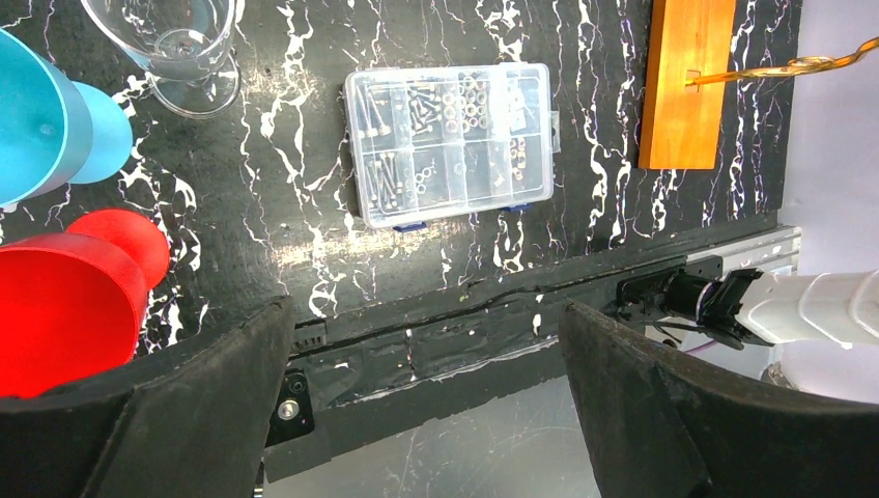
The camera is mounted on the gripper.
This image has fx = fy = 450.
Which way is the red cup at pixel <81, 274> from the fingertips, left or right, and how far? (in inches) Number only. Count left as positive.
7.5
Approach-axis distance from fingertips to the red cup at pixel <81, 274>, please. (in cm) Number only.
6.6
